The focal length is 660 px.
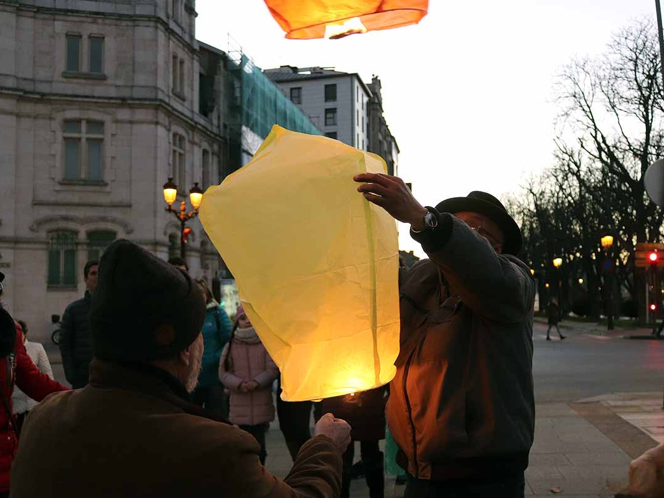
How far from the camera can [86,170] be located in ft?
89.7

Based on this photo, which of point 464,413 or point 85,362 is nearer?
point 464,413

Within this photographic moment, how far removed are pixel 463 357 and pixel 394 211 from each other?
716mm

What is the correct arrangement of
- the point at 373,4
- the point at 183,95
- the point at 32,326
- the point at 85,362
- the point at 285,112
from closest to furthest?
the point at 373,4 < the point at 85,362 < the point at 32,326 < the point at 183,95 < the point at 285,112

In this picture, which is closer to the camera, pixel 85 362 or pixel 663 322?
pixel 85 362

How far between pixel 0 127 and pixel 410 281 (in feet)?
87.9

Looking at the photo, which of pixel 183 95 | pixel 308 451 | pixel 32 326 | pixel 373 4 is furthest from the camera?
pixel 183 95

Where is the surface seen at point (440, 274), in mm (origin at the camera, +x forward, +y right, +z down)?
(2673, 440, 104)

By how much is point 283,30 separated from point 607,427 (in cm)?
762

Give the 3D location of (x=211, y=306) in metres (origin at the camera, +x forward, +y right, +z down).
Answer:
(7.20, -1.30, 0.62)

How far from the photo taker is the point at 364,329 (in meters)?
2.12

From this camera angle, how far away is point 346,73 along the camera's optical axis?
3026 inches

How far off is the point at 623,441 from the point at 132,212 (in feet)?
75.8

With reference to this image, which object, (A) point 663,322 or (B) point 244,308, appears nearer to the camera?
(B) point 244,308

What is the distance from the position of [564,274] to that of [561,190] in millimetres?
9740

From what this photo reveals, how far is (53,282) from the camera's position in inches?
1035

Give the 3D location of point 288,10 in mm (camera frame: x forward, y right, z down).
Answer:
(2496, -163, -894)

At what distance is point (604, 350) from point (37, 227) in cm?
2120

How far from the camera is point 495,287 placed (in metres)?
2.30

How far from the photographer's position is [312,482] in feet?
6.25

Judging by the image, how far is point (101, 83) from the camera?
27.4 meters

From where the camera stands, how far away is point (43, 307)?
25867 mm

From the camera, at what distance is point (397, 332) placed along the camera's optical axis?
2.29 meters
